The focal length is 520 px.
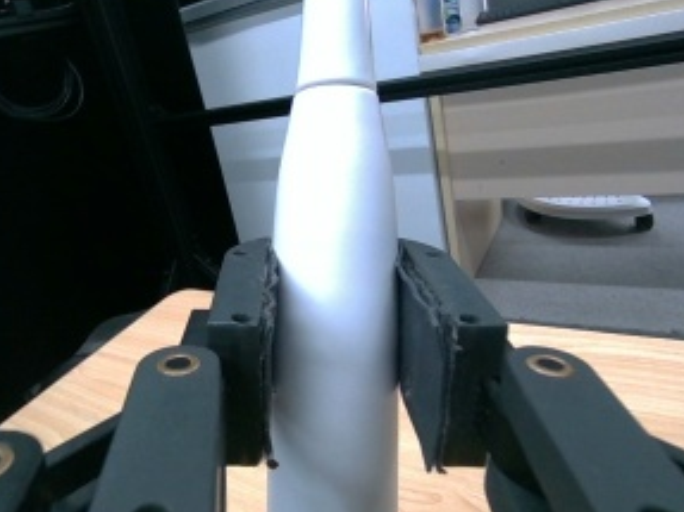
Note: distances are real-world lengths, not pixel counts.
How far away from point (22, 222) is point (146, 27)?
64.4 centimetres

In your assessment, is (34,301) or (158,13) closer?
(34,301)

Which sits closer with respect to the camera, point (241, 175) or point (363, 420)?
point (363, 420)

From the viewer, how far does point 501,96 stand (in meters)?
1.266

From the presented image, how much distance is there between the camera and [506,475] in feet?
0.238

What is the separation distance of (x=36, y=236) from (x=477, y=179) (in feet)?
3.718

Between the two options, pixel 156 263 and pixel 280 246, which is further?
pixel 156 263

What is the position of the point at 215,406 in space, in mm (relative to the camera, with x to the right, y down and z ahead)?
(-15, 18, 61)

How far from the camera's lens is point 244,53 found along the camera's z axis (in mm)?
1471

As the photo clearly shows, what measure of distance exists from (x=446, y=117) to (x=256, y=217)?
0.639 m

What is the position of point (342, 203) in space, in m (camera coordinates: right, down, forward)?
(0.000, -0.009, 0.094)

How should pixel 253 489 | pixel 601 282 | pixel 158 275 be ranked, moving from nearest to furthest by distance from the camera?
1. pixel 253 489
2. pixel 601 282
3. pixel 158 275

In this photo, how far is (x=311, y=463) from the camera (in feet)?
0.300

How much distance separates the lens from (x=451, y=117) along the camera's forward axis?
1.341 metres

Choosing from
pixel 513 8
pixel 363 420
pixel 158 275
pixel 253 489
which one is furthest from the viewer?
pixel 158 275

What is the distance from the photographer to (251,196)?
62.28 inches

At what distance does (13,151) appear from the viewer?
1.154 meters

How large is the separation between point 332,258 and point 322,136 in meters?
0.023

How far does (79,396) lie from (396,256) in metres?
0.463

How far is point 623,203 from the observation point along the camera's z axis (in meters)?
1.678

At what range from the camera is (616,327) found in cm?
131.2

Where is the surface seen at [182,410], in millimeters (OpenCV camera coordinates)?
(-19, 18, 60)

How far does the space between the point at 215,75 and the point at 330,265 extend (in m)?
1.594
